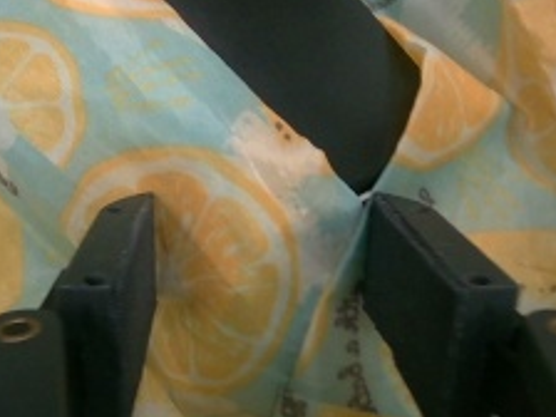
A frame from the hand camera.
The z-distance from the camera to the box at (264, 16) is 12 centimetres.
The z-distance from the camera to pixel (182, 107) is 11 centimetres.
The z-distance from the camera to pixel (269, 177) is 11 centimetres.
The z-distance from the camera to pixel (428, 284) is 8 centimetres.
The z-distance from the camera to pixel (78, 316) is 7 centimetres.
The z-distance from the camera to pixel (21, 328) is 6 centimetres.
